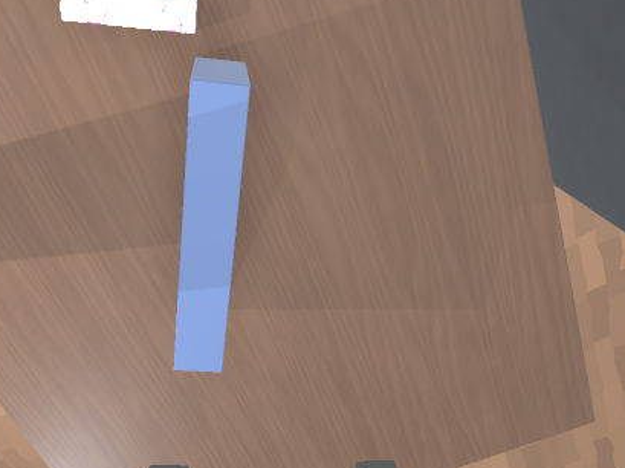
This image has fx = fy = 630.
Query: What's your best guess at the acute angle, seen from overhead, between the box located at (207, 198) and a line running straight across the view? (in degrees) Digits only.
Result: 82
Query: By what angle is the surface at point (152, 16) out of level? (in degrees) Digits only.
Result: 0
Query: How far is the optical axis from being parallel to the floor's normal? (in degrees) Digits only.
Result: 24
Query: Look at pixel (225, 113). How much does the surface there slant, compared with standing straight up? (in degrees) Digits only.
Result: 90
